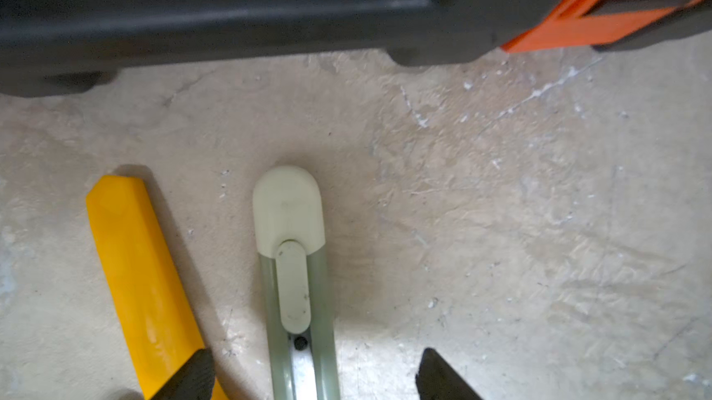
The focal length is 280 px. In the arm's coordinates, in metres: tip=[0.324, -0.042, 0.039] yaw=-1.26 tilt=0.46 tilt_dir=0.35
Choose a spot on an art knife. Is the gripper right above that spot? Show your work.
Art knife: pixel (293, 275)
Where the gripper would land: (319, 346)
Error right in the image ≈ -0.010 m
Error up in the image ≈ 0.027 m
Image right, in the arm's axes = (cos(yaw), sin(yaw)) = (cos(-1.26), sin(-1.26)) = (0.306, -0.952)
Image up, in the arm's axes = (-sin(yaw), cos(yaw)) = (0.952, 0.306)
Move = error right × image right + error up × image up = -0.010 × (0.306, -0.952) + 0.027 × (0.952, 0.306) = (0.023, 0.018) m
Target = tip + move = (0.324, -0.042) + (0.023, 0.018) = (0.347, -0.024) m
Length of the move = √(0.023² + 0.018²) = 0.029 m
Lined up (within 0.02 m)? 0.029 ≥ 0.02, so no
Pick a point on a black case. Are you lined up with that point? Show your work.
Black case: pixel (225, 17)
Where the gripper would land: (319, 346)
Error right in the image ≈ -0.022 m
Error up in the image ≈ 0.095 m
Image right, in the arm's axes = (cos(yaw), sin(yaw)) = (cos(-1.26), sin(-1.26)) = (0.306, -0.952)
Image up, in the arm's axes = (-sin(yaw), cos(yaw)) = (0.952, 0.306)
Move = error right × image right + error up × image up = -0.022 × (0.306, -0.952) + 0.095 × (0.952, 0.306) = (0.084, 0.050) m
Target = tip + move = (0.324, -0.042) + (0.084, 0.050) = (0.408, 0.008) m
Length of the move = √(0.084² + 0.050²) = 0.098 m
Lined up (within 0.02 m)? 0.098 ≥ 0.02, so no
